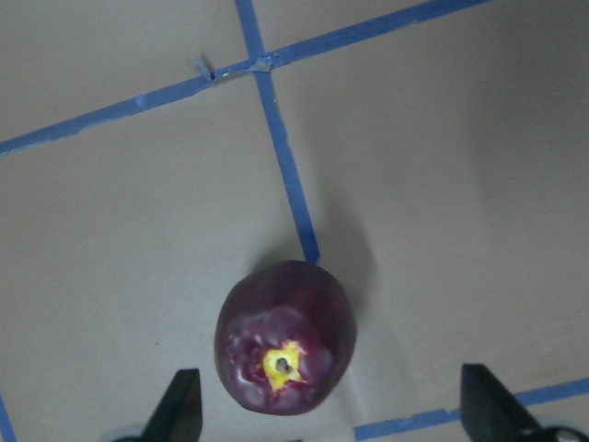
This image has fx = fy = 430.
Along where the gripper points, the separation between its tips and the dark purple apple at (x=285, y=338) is 4 cm.
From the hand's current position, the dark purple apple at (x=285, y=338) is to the left.
